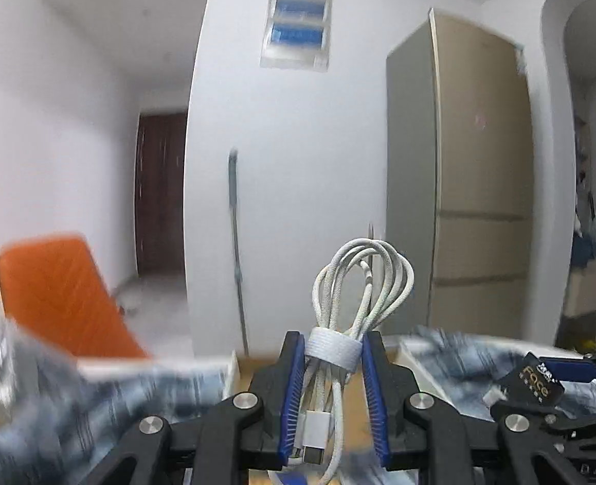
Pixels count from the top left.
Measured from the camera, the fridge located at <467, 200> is 1.016 metres away.
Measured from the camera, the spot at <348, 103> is 1.409 metres away.
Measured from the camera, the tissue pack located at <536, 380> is 0.161 metres away.
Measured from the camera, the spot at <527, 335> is 1.251 metres away.
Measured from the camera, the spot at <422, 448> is 0.058 metres away.
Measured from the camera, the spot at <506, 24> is 1.269 metres away.
